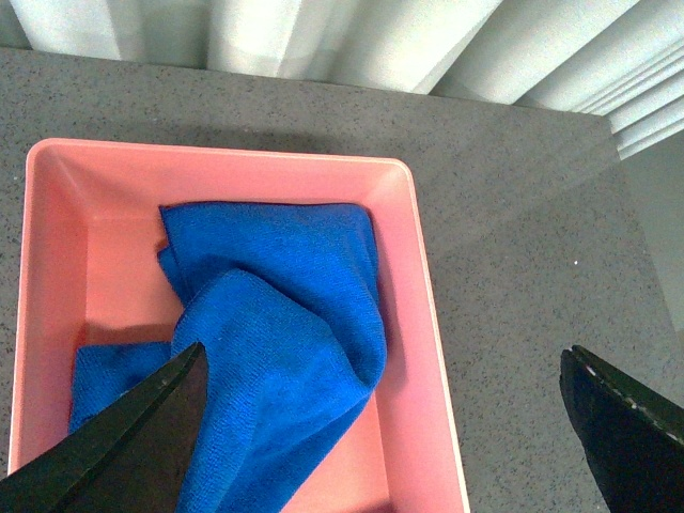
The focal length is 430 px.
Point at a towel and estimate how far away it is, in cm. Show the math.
Location: (279, 322)
Endpoints: (77, 355), (386, 360)
Size in the image = √((386 − 77)² + (360 − 355)²) = 309 px
Actual size ≈ 21.5 cm
Depth = focal length × actual size ÷ size in the image = 430 × 21.5 ÷ 309 = 29.9 cm
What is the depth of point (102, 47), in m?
0.368
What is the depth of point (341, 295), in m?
0.319
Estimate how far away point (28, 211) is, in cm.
23.4
